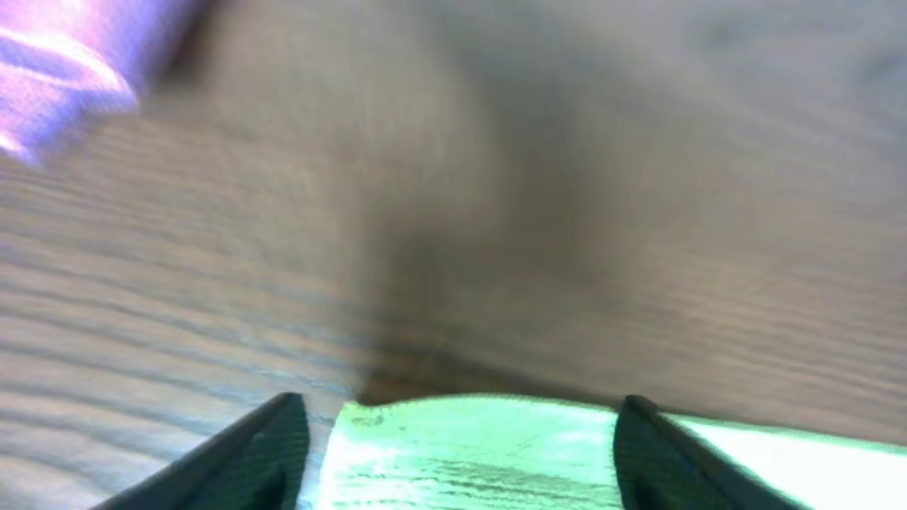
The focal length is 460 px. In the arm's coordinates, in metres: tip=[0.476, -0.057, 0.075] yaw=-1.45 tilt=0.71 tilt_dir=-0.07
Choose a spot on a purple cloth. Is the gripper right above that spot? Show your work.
Purple cloth: at (87, 48)
Going straight down, the gripper lands at: (418, 394)
Error right in the image ≈ -0.109 m
Error up in the image ≈ 0.106 m
Image right, in the arm's axes = (cos(yaw), sin(yaw)) = (cos(-1.45), sin(-1.45)) = (0.121, -0.993)
Image up, in the arm's axes = (-sin(yaw), cos(yaw)) = (0.993, 0.121)
Move = error right × image right + error up × image up = -0.109 × (0.121, -0.993) + 0.106 × (0.993, 0.121) = (0.092, 0.121) m
Target = tip + move = (0.476, -0.057) + (0.092, 0.121) = (0.568, 0.064) m
Distance to move = √(0.092² + 0.121²) = 0.152 m
Lined up (within 0.02 m)? 0.152 ≥ 0.02, so no
